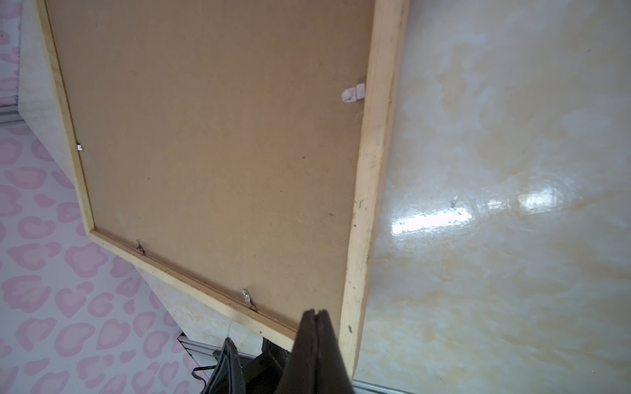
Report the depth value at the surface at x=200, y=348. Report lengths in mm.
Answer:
Approx. 670 mm.
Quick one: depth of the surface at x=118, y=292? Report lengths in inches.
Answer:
Approx. 25.6 in.
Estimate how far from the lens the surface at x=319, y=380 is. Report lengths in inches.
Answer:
Approx. 2.4 in.
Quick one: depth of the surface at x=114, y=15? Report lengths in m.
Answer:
Approx. 0.219 m.
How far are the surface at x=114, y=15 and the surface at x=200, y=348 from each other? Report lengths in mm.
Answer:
Approx. 763 mm.
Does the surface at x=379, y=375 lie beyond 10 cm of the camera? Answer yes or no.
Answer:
Yes.
